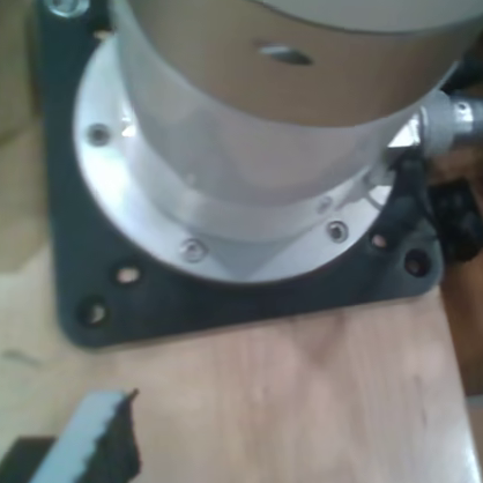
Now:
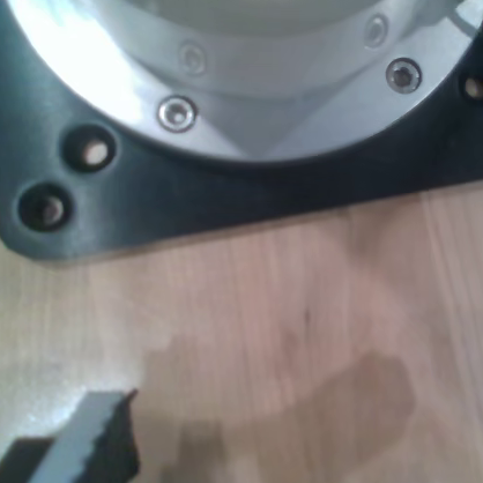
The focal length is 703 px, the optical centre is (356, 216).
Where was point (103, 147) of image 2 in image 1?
[136, 271]
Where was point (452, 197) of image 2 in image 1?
[363, 311]
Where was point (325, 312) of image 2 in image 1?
[277, 388]
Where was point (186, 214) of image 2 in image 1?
[188, 317]
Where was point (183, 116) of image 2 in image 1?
[195, 252]
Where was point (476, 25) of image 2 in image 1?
[381, 203]
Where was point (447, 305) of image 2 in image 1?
[359, 385]
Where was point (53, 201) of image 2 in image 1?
[98, 307]
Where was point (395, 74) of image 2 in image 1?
[332, 230]
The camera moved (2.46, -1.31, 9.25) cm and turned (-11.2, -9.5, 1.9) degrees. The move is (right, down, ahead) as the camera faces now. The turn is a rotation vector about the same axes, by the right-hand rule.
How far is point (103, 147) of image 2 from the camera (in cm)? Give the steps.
Same point in image 1: (136, 271)
Lens distortion: small
Corrected for the turn = (136, 271) rotated by (11.2, 9.5, -1.9) degrees = (258, 138)
Parallax in x = 258 - 103 = 155 px
Pixels from centre = 258 - 356 = -98 px
Depth = (focal length × move right - pixels from centre × move ahead) / parallax = (703 × 2.46 - (-98) × 9.25) / 155 = (1729.38 - (-906.5)) / 155 = 2635.88 / 155 = 17.0 cm
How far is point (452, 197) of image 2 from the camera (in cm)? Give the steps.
Same point in image 1: (363, 311)
Lens distortion: small
Corrected for the turn = (363, 311) rotated by (11.2, 9.5, -1.9) degrees = (482, 171)
Parallax in x = 482 - 452 = 30 px
Pixels from centre = 482 - 356 = 126 px
Depth = (focal length × move right - pixels from centre × move ahead) / parallax = (703 × 2.46 - 126 × 9.25) / 30 = (1729.38 - 1165.5) / 30 = 563.88 / 30 = 18.8 cm
